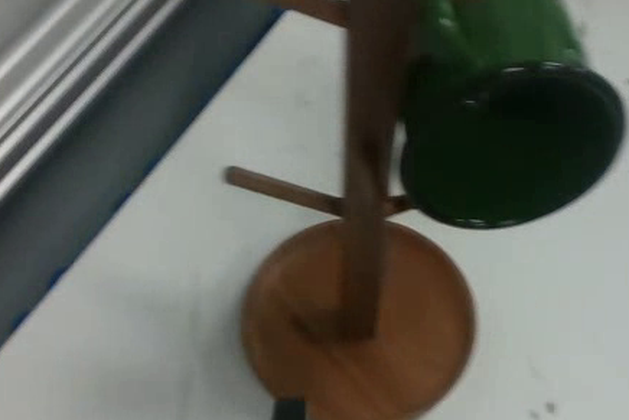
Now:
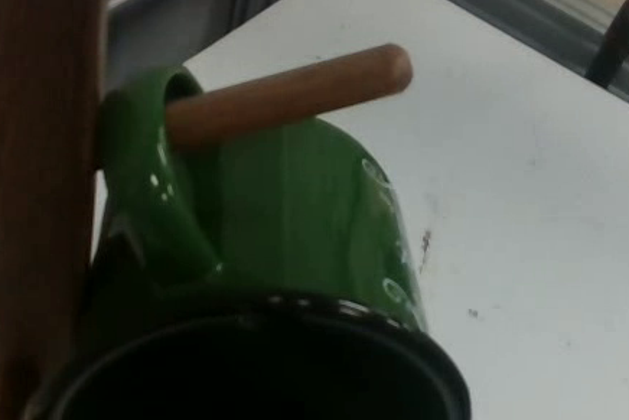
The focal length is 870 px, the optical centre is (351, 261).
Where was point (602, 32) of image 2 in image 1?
out of view
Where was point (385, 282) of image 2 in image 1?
[566, 50]
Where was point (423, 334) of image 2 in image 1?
[591, 73]
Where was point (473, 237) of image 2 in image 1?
[617, 16]
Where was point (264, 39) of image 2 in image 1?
out of view
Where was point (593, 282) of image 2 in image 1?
out of view
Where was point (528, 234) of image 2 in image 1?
out of view
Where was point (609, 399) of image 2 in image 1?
out of view
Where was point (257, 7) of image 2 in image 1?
out of view
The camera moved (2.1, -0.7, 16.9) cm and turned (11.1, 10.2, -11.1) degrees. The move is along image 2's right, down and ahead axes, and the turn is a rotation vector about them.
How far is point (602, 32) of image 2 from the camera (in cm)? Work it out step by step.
In image 1: out of view, so can't triangulate
Depth by eye ≈ 90.7 cm
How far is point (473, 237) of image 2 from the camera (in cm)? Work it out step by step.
In image 1: (617, 16)
Lens distortion: small
Without the rotation = (617, 16) rotated by (-11.1, -10.2, 11.1) degrees = (473, 233)
Shift in y = 233 - 237 = -4 px, too small to triangulate
Depth by eye ≈ 59.9 cm
